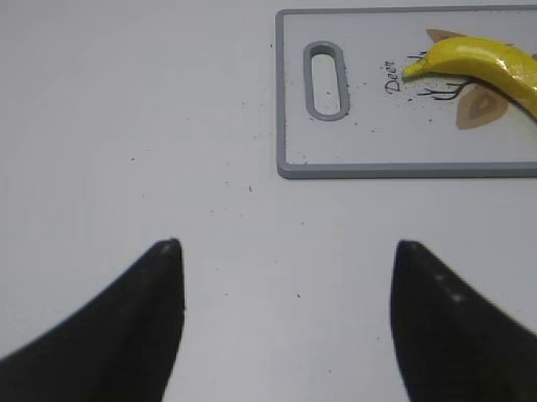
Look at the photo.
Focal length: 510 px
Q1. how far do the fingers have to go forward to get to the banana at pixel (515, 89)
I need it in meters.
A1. around 0.341m

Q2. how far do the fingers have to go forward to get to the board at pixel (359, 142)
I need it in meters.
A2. around 0.312m

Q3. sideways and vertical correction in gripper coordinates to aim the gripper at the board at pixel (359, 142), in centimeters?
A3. right 6.6cm, down 8.1cm

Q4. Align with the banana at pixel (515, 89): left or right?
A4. right

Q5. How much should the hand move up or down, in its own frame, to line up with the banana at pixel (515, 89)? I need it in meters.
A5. down 0.042m

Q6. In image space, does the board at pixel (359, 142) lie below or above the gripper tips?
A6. above

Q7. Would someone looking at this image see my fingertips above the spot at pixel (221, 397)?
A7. yes

